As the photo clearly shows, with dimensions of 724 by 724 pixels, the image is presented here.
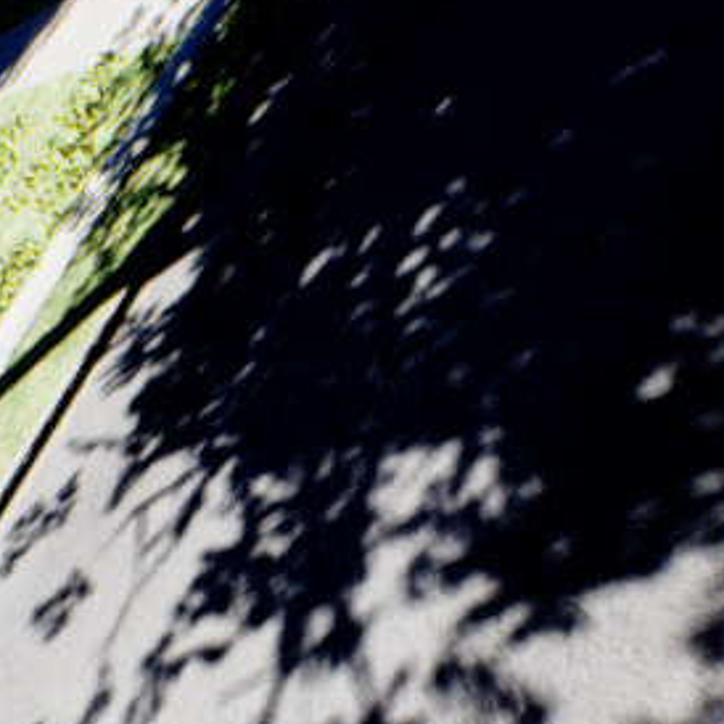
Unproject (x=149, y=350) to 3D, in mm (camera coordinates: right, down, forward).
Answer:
(-2083, -77, 8378)

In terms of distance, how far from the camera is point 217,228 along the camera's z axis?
8757 mm

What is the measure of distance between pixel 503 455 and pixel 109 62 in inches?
515

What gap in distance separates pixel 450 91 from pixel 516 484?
3829 mm

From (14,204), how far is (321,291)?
1006cm

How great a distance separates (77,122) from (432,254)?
33.9ft

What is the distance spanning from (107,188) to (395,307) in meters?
6.84

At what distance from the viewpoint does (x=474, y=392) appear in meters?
5.04

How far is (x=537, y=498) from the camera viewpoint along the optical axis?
432cm

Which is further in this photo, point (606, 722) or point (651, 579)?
point (651, 579)

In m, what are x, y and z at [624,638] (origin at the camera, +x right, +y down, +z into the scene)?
(1.16, 1.23, 3.60)

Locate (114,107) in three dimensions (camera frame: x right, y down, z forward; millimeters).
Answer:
(-3831, -3879, 13668)

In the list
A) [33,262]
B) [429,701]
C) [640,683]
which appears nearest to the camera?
[640,683]

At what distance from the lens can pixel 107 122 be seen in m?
13.5

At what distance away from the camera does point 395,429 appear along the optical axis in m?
5.33

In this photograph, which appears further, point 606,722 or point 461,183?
point 461,183

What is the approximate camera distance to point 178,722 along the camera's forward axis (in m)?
5.21

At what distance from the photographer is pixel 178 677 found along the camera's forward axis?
17.9ft

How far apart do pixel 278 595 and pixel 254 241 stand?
151 inches

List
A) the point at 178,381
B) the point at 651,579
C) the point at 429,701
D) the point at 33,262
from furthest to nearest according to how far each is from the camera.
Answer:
the point at 33,262
the point at 178,381
the point at 429,701
the point at 651,579

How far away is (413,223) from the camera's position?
642cm

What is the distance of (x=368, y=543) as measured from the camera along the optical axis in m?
4.95

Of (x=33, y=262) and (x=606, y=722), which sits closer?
(x=606, y=722)
